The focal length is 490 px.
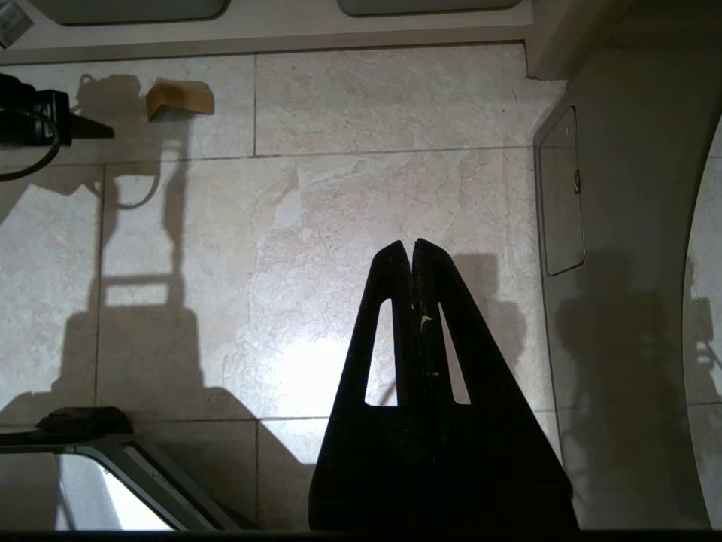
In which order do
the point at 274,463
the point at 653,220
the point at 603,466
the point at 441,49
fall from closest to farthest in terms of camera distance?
the point at 653,220
the point at 603,466
the point at 274,463
the point at 441,49

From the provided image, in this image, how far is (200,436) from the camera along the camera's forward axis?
59.4 cm

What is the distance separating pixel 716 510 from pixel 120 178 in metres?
0.686

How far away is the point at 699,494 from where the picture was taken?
293mm

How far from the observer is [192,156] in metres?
0.639

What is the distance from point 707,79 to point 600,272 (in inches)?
7.33

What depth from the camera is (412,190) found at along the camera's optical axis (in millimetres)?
621

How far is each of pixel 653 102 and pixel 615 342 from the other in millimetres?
192

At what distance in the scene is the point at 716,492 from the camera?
0.275 m

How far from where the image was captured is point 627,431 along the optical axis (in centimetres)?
39.3

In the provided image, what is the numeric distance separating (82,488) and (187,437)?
0.823 ft

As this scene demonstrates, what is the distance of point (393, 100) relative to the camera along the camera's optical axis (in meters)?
0.636

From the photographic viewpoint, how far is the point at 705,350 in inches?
10.96

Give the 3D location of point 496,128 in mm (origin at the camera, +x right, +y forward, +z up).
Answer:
(176, 625, 184)

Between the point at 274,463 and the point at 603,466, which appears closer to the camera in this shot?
the point at 603,466

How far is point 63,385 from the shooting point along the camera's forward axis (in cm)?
60.8

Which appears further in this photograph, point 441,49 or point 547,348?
point 441,49

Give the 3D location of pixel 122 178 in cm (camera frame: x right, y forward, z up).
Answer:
(-31.2, 63.9, 12.0)

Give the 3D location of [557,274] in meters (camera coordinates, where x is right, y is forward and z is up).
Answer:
(0.219, 0.537, -0.004)

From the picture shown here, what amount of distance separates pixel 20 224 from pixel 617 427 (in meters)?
0.727

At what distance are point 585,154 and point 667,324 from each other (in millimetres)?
193

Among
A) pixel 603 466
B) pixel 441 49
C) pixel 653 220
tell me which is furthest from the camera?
pixel 441 49

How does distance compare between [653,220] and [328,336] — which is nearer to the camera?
[653,220]
